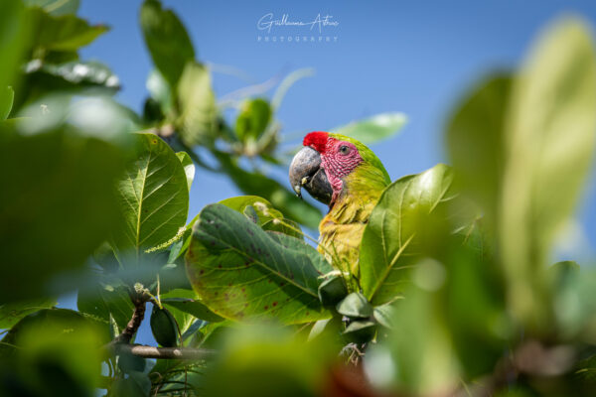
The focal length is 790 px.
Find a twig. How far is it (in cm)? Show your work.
Pixel: (164, 351)
Edge pixels: (115, 349), (215, 354)
Apparent size = √((215 − 115)² + (354 − 349)²) = 100 px
Real size ≈ 14.9 cm
Depth = focal length × real size ÷ apparent size = 790 × 14.9 ÷ 100 = 117.7 cm
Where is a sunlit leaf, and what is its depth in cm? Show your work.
Pixel: (482, 142)
Edge pixels: (484, 80), (490, 223)
Apparent size = √((490 − 484)² + (223 − 80)²) = 143 px
Real size ≈ 15.1 cm
Depth = focal length × real size ÷ apparent size = 790 × 15.1 ÷ 143 = 83.4 cm
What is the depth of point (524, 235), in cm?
83.8
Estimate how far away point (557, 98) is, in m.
0.830
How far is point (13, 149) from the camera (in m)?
0.842
